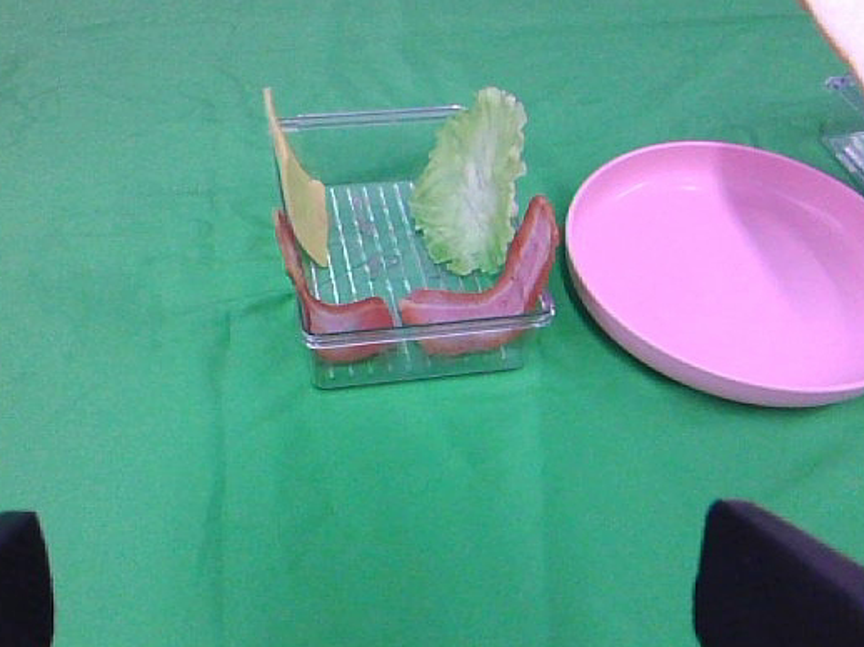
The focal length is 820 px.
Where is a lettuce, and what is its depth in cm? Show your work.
Position in the image: (462, 204)
Edges: (451, 271), (485, 89)
Size in pixels = √((485 − 451)² + (271 − 89)²) = 185 px
Real size ≈ 10.9 cm
Distance = focal length × real size / size in pixels = 820 × 10.9 / 185 = 48.3 cm
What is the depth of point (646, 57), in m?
0.684
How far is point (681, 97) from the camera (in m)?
0.648
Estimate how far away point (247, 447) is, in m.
0.422
